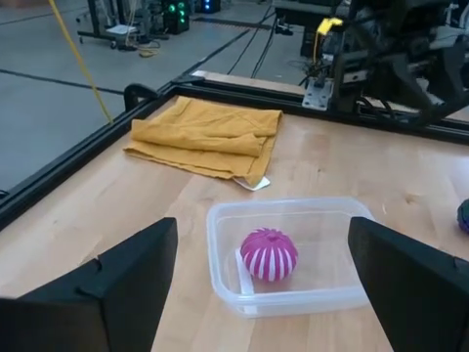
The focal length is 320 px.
fingertips to the striped magenta fruit	0.20 m
